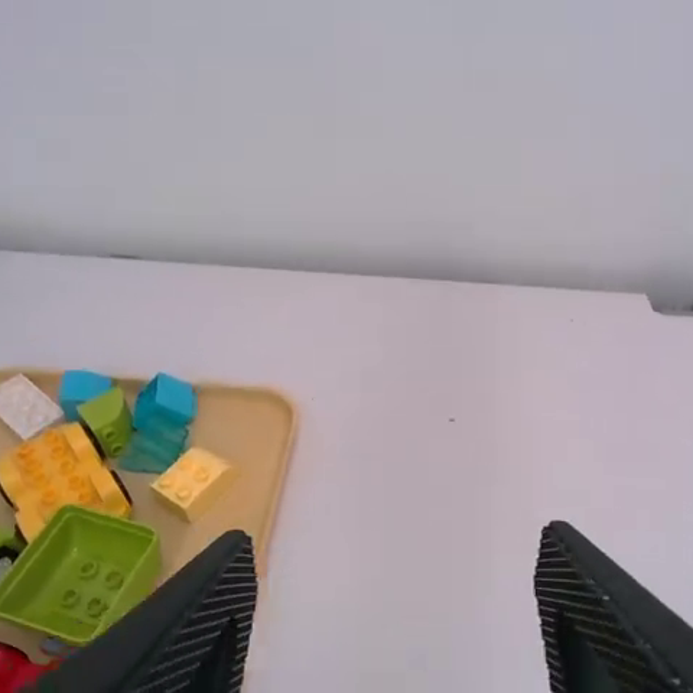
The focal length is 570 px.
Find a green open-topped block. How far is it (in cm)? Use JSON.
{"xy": [77, 572], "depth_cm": 31.4}
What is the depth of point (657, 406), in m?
0.452
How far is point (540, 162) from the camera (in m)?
0.503
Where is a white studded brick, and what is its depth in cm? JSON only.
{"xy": [22, 407], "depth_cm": 41.1}
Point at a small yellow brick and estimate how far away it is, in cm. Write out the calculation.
Position in the image: (189, 481)
Edge pixels: (169, 505), (218, 456)
Size in the image = sqrt((218 - 169)^2 + (505 - 456)^2) = 69 px
True size: about 4.3 cm
Depth = focal length * true size / size in the image = 570 * 4.3 / 69 = 35.5 cm
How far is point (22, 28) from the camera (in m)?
0.455
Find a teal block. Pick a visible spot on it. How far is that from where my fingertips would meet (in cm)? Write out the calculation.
Where the fingertips would meet: pixel (397, 556), depth: about 9.5 cm
Teal block: pixel (150, 443), depth: about 39.0 cm
Ahead = object depth - fingertip depth = 39.0 - 9.5 = 29.5 cm
Right of the fingertips: about -17.0 cm
Down from the fingertips: about 2.9 cm
Distance = sqrt(ahead^2 + right^2 + down^2) = sqrt(29.5^2 + (-17.0)^2 + 2.9^2) = 34.2 cm
